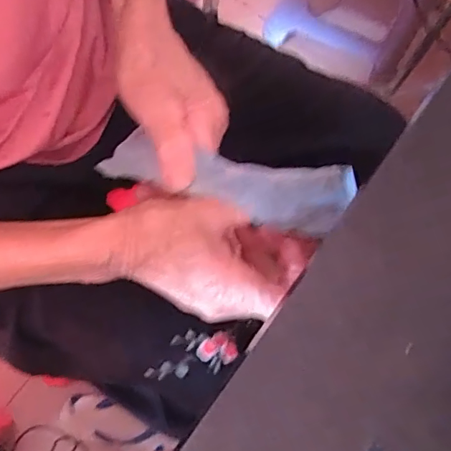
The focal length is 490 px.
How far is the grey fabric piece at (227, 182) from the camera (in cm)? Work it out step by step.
Opposite edges: (97, 164), (346, 207)
True span: about 16.4 cm
Apparent span = sqrt((346 - 97)^2 + (207 - 164)^2) = 253 px
Depth = focal length * true span / apparent span = 490 * 16.4 / 253 = 31.8 cm
